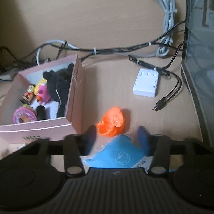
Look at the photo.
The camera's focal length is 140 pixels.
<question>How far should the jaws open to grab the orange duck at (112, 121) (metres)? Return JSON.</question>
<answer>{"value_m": 0.052}</answer>
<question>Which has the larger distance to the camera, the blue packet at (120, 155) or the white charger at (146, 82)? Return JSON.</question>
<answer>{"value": "white charger"}</answer>
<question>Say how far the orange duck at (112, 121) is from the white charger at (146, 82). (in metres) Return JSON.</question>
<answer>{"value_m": 0.120}</answer>
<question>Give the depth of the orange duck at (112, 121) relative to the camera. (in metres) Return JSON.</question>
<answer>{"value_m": 0.236}</answer>
